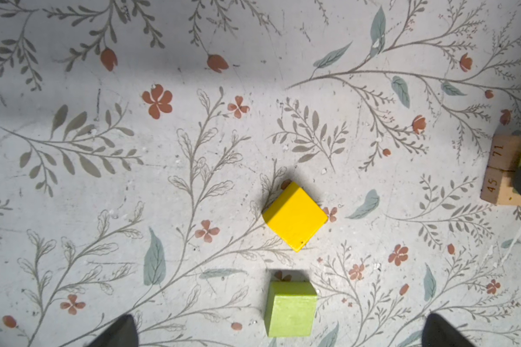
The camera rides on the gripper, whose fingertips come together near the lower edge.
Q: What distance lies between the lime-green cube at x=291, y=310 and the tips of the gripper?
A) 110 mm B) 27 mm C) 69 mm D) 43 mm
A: A
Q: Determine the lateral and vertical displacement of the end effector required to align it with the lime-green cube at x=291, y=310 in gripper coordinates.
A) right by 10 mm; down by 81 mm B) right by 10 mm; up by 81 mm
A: A
